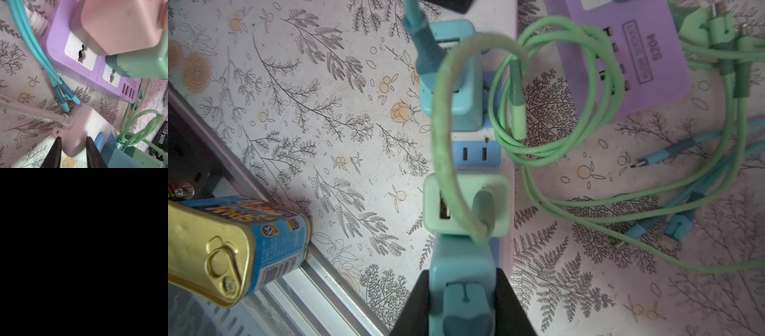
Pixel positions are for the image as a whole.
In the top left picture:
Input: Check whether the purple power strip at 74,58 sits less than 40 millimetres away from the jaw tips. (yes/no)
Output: No.
